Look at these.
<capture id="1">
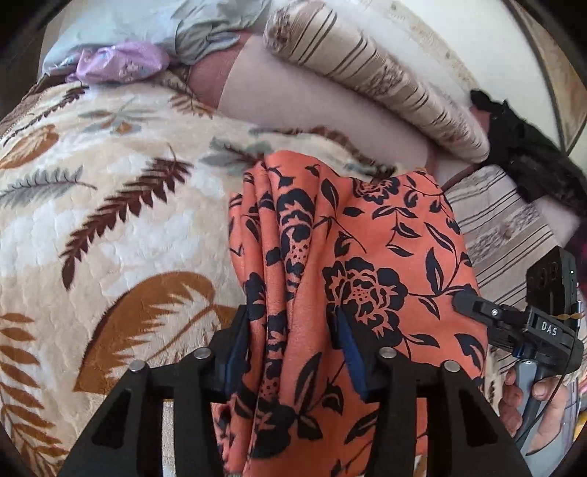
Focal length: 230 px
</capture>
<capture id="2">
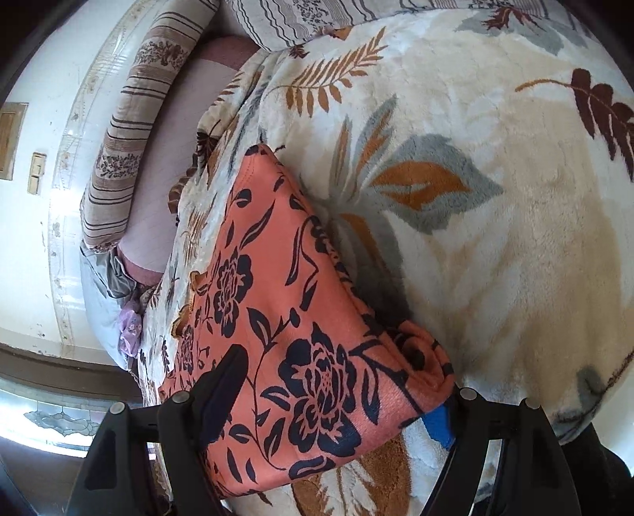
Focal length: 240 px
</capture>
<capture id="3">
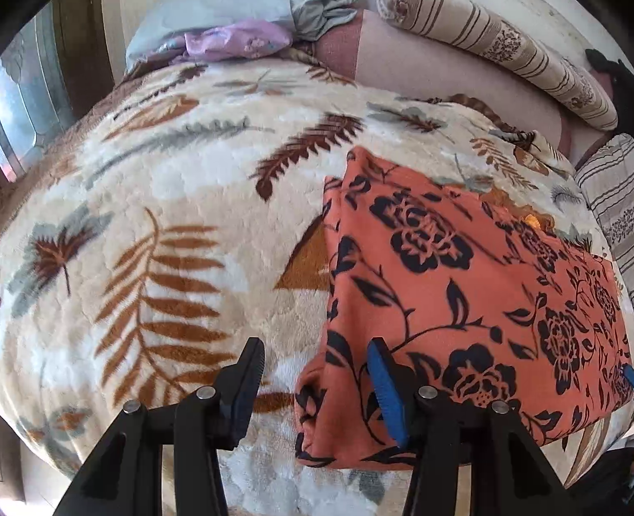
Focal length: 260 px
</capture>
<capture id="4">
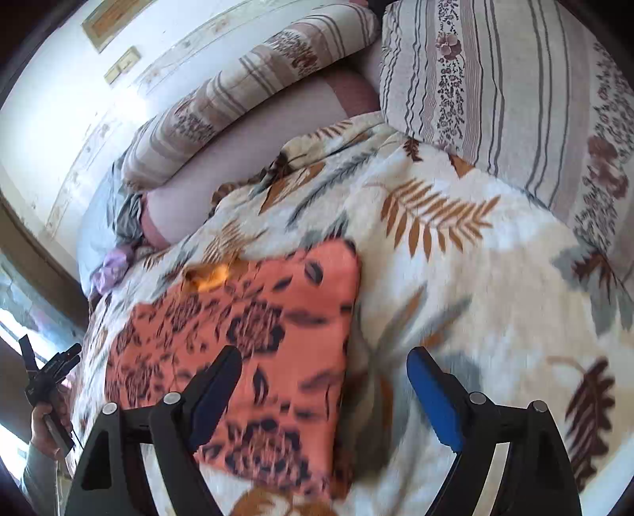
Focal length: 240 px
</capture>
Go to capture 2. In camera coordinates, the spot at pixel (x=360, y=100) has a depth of 6.2 inches.
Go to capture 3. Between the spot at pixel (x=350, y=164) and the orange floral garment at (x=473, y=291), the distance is 5.6 inches.
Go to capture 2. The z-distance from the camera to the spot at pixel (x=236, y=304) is 6.8 inches.
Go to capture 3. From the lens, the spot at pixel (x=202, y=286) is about 6.3 inches away.
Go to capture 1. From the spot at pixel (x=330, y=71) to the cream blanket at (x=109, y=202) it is 19.2 inches.
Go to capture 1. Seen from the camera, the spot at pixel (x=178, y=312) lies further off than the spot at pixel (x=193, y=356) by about 3.9 inches.
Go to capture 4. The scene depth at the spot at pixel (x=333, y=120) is 19.7 inches.
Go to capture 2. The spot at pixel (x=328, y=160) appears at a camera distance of 6.8 inches.
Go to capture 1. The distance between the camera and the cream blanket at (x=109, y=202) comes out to 7.2 inches.
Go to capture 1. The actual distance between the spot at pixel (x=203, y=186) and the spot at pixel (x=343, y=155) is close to 14.3 inches.
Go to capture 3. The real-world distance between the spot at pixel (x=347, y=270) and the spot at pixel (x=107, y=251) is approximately 7.6 inches.
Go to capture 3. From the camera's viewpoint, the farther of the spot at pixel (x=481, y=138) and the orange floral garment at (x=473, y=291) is the spot at pixel (x=481, y=138).
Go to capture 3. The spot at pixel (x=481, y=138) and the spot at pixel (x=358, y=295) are 19.0 inches apart.
